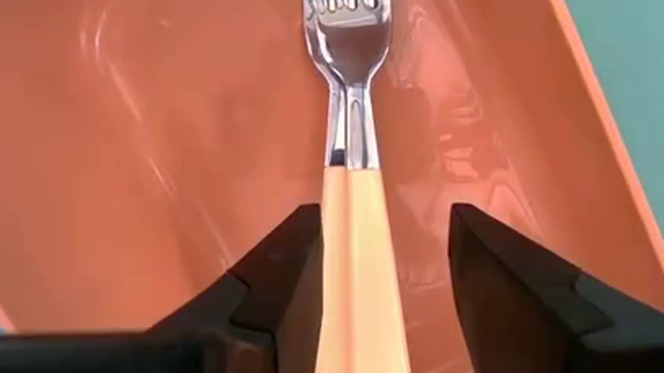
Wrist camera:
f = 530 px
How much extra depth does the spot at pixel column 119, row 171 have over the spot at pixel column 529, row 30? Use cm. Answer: The spot at pixel column 119, row 171 is 3.2cm farther back.
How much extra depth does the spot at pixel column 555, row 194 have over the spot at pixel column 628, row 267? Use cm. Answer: The spot at pixel column 555, row 194 is 2.3cm farther back.
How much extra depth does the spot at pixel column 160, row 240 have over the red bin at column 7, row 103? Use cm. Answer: The spot at pixel column 160, row 240 is 4.0cm farther back.
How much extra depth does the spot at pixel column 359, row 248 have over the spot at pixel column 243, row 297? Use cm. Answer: The spot at pixel column 359, row 248 is 7.5cm farther back.
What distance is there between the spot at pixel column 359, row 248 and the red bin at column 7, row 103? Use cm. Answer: Approximately 9.8cm.
